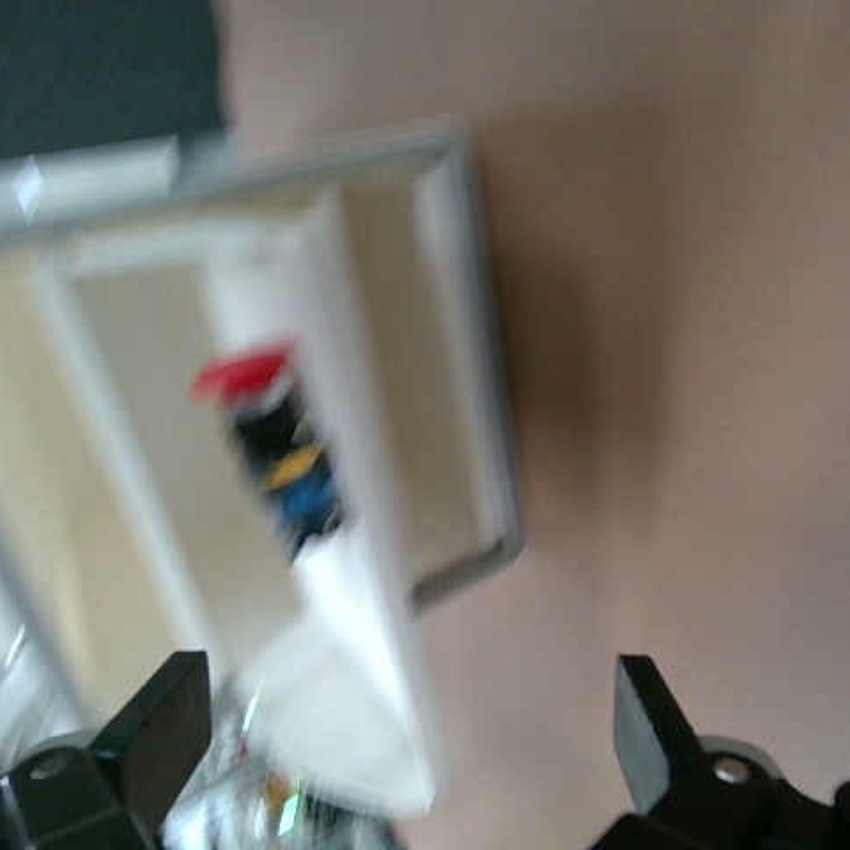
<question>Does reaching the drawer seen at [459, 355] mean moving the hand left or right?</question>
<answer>right</answer>
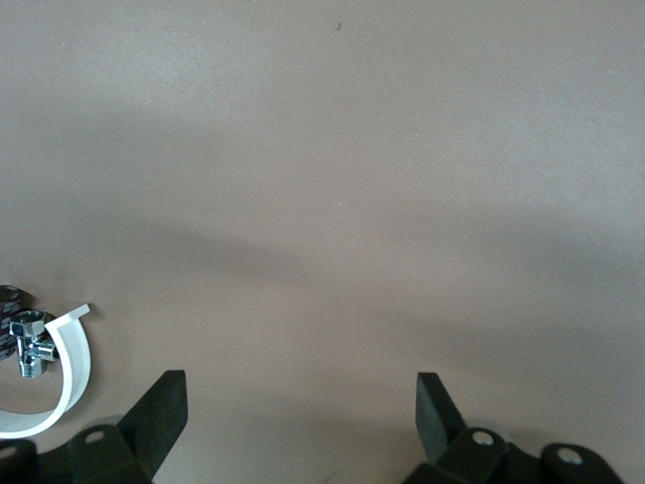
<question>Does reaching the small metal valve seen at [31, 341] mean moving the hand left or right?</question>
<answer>left</answer>
